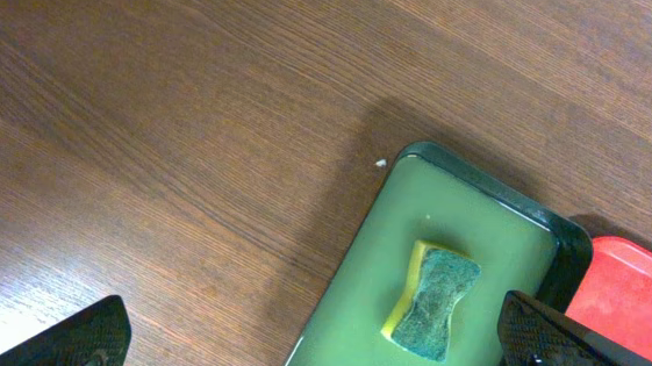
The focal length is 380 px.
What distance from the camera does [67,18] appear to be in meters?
0.35

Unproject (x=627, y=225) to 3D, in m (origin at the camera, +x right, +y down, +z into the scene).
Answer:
(0.291, 0.042, 0.368)

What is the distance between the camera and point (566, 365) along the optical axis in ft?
0.24

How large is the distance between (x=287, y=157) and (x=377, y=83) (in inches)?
4.41

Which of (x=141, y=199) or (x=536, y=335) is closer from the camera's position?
(x=536, y=335)

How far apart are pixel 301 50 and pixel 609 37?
0.31 meters

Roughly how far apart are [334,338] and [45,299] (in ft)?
0.87

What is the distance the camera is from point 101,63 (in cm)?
35.1

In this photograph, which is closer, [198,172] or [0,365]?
[0,365]

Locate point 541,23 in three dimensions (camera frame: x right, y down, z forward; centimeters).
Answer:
(21.4, -15.9, 37.6)

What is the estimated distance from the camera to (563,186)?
36.7 centimetres

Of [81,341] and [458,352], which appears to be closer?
[81,341]

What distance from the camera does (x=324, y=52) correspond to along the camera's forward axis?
1.192 ft

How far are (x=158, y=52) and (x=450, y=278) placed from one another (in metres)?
0.34

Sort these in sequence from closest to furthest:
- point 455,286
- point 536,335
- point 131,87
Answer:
point 536,335, point 455,286, point 131,87

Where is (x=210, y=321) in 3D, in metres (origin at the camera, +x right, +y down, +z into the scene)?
(-0.105, 0.126, 0.342)

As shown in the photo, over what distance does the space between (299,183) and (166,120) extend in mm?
138

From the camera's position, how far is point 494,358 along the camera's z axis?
350mm

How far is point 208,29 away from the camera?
1.179 ft

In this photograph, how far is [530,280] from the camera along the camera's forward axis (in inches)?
13.96

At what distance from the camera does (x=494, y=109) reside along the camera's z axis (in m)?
0.37

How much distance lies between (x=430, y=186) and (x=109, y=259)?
304 millimetres

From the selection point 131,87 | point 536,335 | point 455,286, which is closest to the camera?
point 536,335
